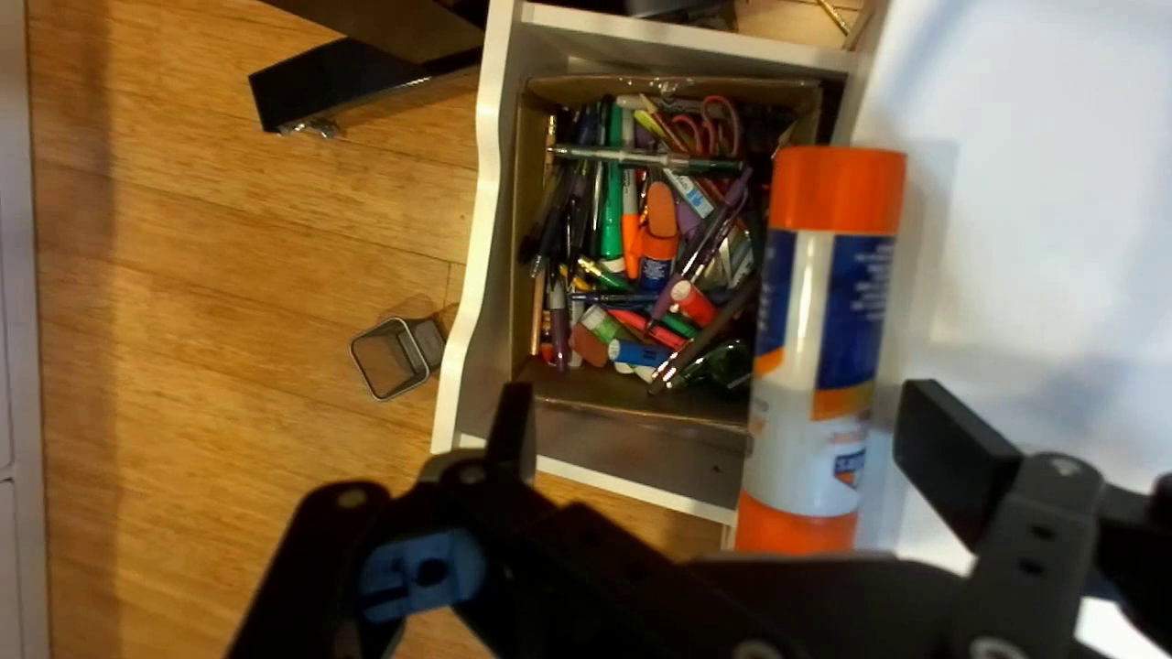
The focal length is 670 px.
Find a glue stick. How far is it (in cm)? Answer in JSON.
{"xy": [822, 353], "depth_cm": 17.4}
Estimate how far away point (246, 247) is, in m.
1.098
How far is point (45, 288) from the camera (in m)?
1.212
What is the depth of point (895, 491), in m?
0.184
